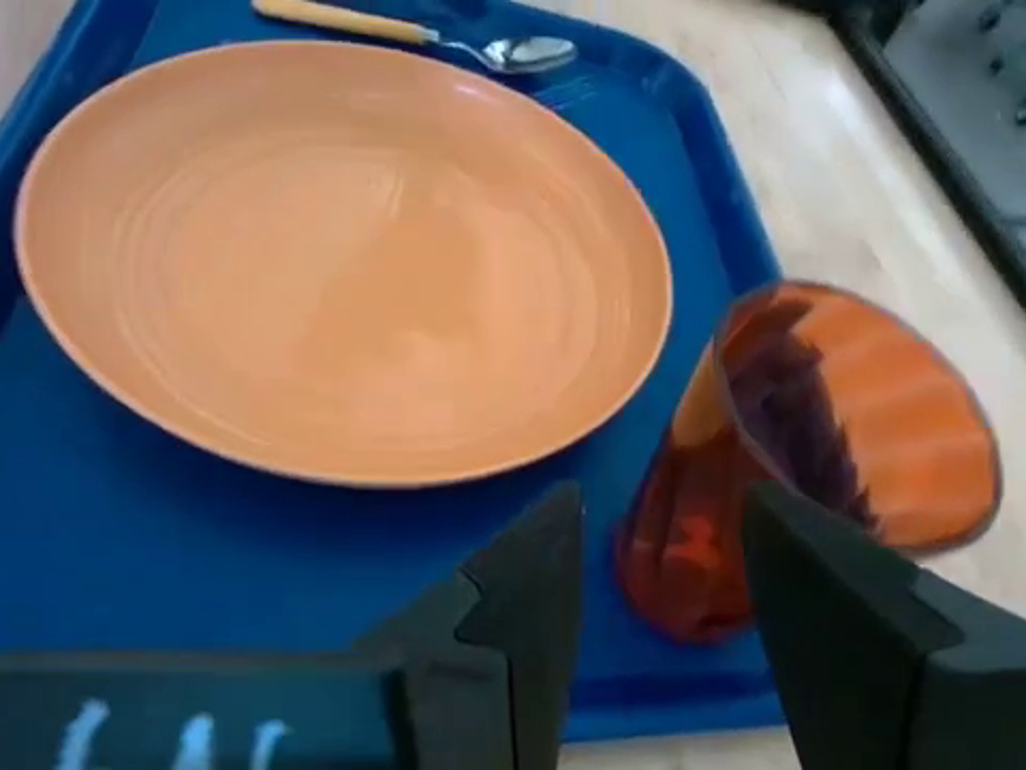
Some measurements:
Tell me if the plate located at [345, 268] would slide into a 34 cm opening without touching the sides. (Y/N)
Y.
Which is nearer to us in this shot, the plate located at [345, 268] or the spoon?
The plate.
